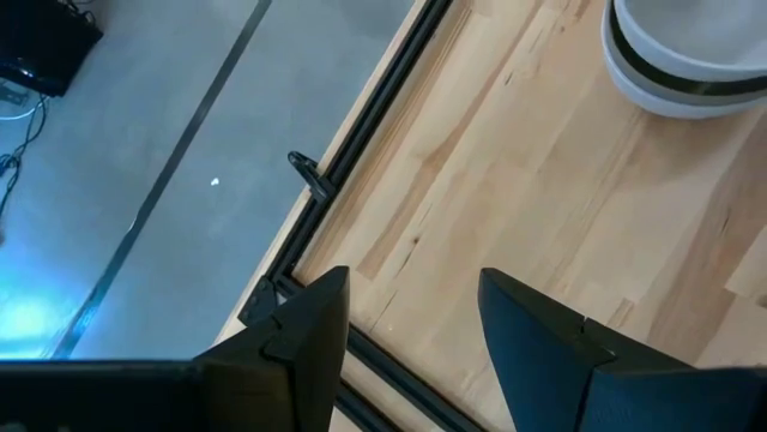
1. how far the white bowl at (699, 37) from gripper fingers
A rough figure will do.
About 15 inches.
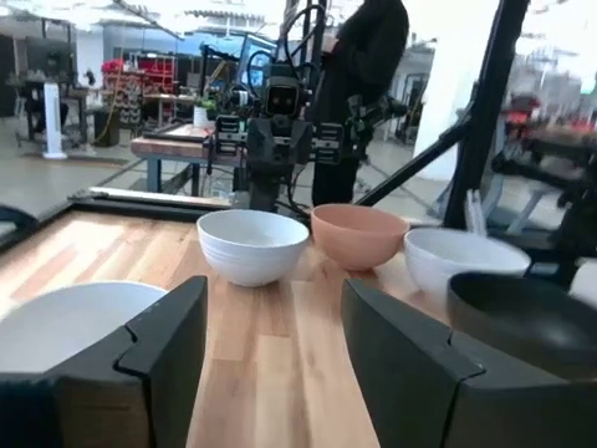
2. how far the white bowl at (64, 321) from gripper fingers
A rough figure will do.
About 11 inches.
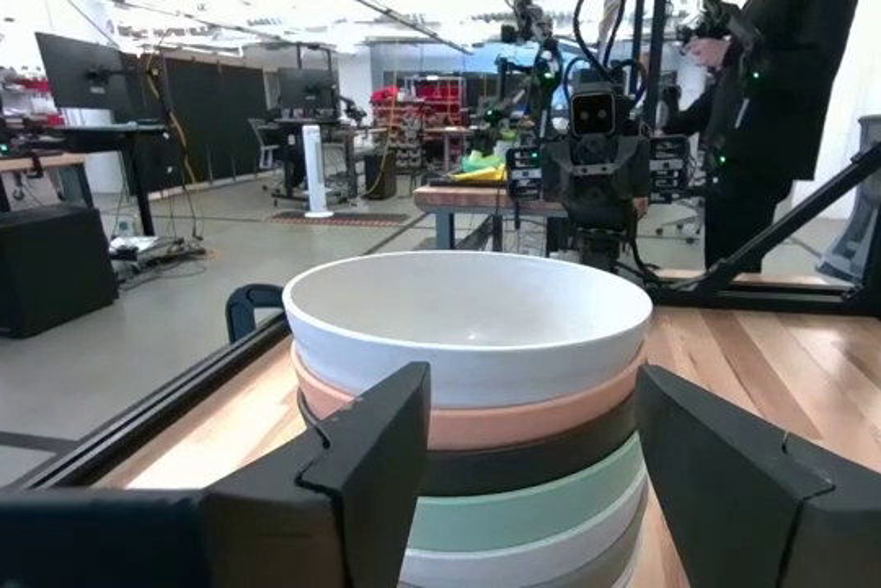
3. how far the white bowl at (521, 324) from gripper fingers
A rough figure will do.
About 7 inches.
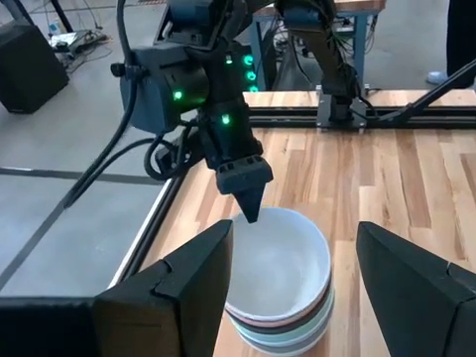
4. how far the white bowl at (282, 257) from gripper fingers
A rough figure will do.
About 13 inches.
